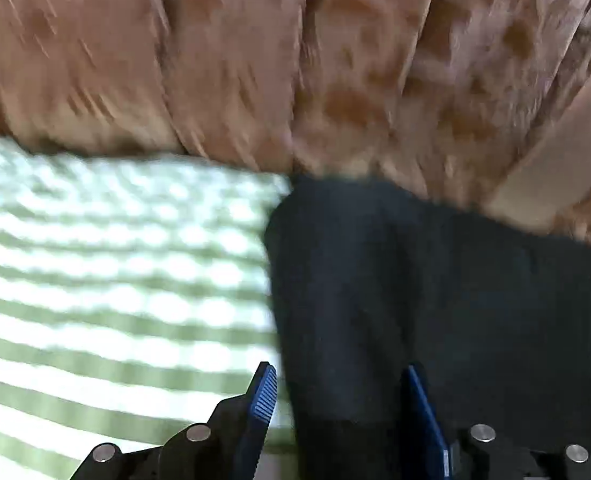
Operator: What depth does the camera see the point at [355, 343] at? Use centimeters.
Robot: 13.0 cm
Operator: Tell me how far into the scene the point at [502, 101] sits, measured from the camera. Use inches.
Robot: 8.8 in
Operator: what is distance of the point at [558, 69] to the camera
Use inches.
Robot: 7.3 in
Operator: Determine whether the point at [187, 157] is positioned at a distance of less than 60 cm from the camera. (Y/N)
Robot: Y
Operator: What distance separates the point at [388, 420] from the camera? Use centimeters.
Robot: 10.6 cm
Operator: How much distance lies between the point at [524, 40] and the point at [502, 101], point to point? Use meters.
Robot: 0.063 m
